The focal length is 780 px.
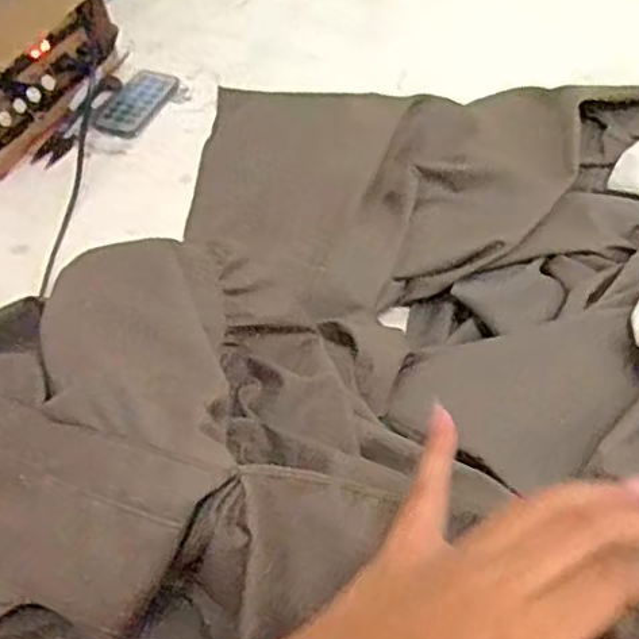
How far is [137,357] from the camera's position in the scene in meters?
0.37

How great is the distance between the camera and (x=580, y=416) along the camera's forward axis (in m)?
0.41

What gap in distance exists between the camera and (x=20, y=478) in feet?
1.24

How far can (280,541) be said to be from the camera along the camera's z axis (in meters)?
0.31

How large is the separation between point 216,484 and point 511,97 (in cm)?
42.1

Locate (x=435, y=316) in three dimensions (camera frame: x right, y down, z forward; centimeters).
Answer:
(7.9, 0.0, 52.4)

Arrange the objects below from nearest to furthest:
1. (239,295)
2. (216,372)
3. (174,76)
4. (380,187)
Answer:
(216,372)
(239,295)
(380,187)
(174,76)

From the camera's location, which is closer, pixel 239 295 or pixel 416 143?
pixel 239 295

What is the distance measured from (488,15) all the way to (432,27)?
5.9 centimetres

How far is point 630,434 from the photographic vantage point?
40.6cm

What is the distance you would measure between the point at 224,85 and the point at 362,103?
12.7 cm

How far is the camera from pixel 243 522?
304 millimetres

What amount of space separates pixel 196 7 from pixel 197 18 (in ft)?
0.05

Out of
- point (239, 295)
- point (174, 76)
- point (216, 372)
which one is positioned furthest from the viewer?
point (174, 76)

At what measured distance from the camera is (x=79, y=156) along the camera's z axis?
0.64 meters

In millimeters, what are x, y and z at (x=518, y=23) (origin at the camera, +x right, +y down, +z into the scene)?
(193, -279, 783)

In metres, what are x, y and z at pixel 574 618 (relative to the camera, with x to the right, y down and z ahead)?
(0.080, 0.093, 0.229)

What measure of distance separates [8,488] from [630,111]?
46.7 centimetres

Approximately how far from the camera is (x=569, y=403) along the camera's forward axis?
16.54 inches

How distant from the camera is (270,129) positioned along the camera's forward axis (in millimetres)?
663

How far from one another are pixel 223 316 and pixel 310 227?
177mm

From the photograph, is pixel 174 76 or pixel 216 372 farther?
pixel 174 76
